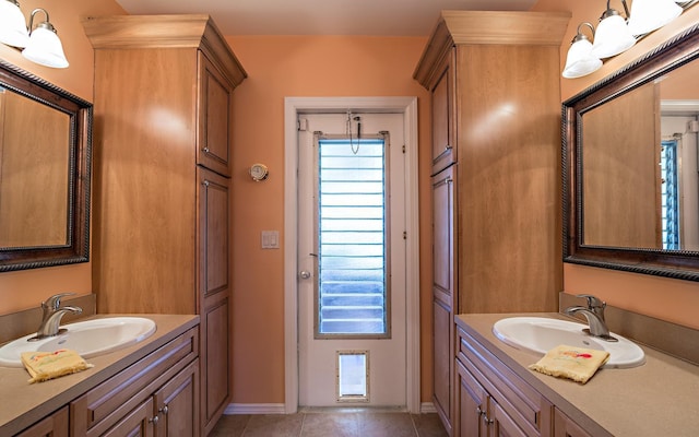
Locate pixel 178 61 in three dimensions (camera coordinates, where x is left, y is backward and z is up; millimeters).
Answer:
(915, -1727, 839)

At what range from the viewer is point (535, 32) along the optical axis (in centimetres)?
168

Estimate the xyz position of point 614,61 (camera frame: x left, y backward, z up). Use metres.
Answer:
(-1.14, -1.39, 0.67)

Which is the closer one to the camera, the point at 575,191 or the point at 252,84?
the point at 575,191

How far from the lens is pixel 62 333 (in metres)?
1.33

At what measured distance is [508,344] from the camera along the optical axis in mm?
1200

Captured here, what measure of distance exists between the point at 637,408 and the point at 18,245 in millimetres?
2152

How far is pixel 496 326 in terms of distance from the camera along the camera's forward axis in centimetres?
138

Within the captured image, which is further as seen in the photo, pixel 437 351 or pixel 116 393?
pixel 437 351

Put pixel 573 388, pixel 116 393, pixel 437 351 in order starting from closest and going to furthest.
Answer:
1. pixel 573 388
2. pixel 116 393
3. pixel 437 351

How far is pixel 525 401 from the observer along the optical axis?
105 centimetres

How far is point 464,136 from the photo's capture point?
1.67m

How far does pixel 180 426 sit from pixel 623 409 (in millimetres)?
1721

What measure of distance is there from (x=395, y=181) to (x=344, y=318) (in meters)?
1.03

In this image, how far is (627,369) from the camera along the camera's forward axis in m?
0.98

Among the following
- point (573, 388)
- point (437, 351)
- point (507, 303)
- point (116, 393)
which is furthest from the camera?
point (437, 351)

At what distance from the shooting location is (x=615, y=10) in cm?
128

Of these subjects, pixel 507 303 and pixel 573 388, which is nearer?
pixel 573 388

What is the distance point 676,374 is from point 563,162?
999 mm

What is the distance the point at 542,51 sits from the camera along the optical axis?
1705 millimetres

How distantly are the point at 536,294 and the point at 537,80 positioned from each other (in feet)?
3.67

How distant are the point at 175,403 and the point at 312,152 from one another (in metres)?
1.64

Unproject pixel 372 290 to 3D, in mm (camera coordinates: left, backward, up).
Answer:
(-165, -2273, -504)
